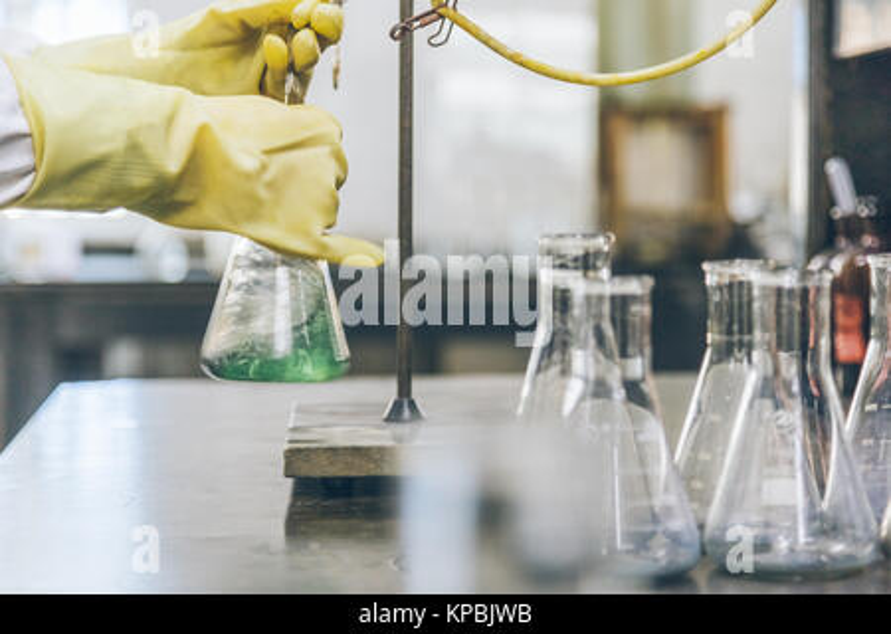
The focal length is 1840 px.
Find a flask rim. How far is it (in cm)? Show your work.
Pixel: (575, 244)
Edges: (539, 244), (614, 240)
Size in the image = sqrt((614 - 539)^2 + (244 - 240)^2) = 75 px
True size: about 4.6 cm
Depth = focal length * true size / size in the image = 1840 * 4.6 / 75 = 112.9 cm
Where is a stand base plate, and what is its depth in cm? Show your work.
Pixel: (379, 440)
Edges: (286, 450), (519, 387)
Size in the image = sqrt((519 - 286)^2 + (450 - 387)^2) = 241 px
True size: about 17.8 cm
Depth = focal length * true size / size in the image = 1840 * 17.8 / 241 = 135.9 cm
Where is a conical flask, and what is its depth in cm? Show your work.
Pixel: (792, 448)
Edges: (789, 575), (792, 270)
Size in the image = sqrt((792 - 789)^2 + (575 - 270)^2) = 305 px
True size: about 18.1 cm
Depth = focal length * true size / size in the image = 1840 * 18.1 / 305 = 109.2 cm
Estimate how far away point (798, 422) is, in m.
1.102
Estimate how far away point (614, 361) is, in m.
1.082
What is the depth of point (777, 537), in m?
1.084
